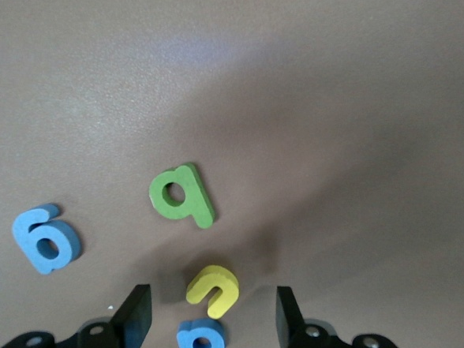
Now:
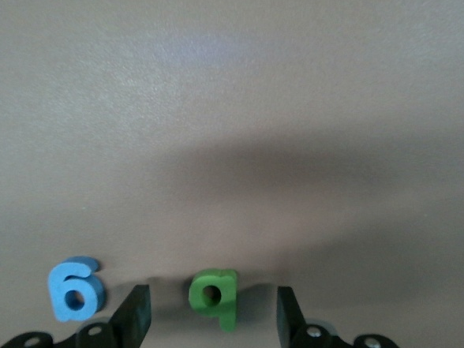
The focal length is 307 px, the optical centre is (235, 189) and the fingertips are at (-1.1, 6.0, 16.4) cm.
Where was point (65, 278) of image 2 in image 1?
[29, 228]
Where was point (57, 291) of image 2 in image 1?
[27, 245]
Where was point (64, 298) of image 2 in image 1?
[37, 250]
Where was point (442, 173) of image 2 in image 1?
out of view
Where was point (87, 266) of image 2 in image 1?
[45, 210]
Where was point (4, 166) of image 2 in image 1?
out of view
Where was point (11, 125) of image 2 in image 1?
out of view
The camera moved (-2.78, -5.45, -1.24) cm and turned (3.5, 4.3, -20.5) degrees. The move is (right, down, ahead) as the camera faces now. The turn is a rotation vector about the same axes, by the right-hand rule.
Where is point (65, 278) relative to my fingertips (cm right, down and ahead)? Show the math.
In image 1: (29, 228)
Lens distortion: small
Without the rotation = (29, 228) rotated by (-3.5, -4.3, 20.5) degrees = (-10, 166)
Parallax in y = 166 − 278 = -112 px
Pixels from centre = 166 − 189 = -23 px
Depth = (focal length × move down − pixels from centre × move ahead) / parallax = (307 × (-5.45) − (-23) × (-1.24)) / (-112) = (-1673.15 − 28.52) / (-112) = -1701.67 / (-112) = 15.2 cm
Right of the camera = (x − centre x) × depth / focal length = (65 − 235) × 15.2 / 307 = -8.4 cm
Down from the camera = (y − centre y) × depth / focal length = (278 − 189) × 15.2 / 307 = 4.4 cm
From the fingertips = (right, down, depth) − fingertips = (-8.4, 4.4, 15.2) − (-1.1, 6.0, 16.4) = (-7.3, -1.6, -1.2) cm
Would the fingertips close on that exact spot? no
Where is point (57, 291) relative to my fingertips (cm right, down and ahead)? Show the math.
In image 1: (27, 245)
Lens distortion: small
Without the rotation = (27, 245) rotated by (-3.5, -4.3, 20.5) degrees = (-20, 182)
Parallax in y = 182 − 291 = -109 px
Pixels from centre = 182 − 189 = -7 px
Depth = (focal length × move down − pixels from centre × move ahead) / parallax = (307 × (-5.45) − (-7) × (-1.24)) / (-109) = (-1673.15 − 8.68) / (-109) = -1681.83 / (-109) = 15.4 cm
Right of the camera ≈ -9.1 cm
Down from the camera ≈ 5.2 cm
From the fingertips = (right, down, depth) − fingertips = (-9.1, 5.2, 15.4) − (-1.1, 6.0, 16.4) = (-8.0, -0.8, -1.0) cm
Would the fingertips close on that exact spot? no
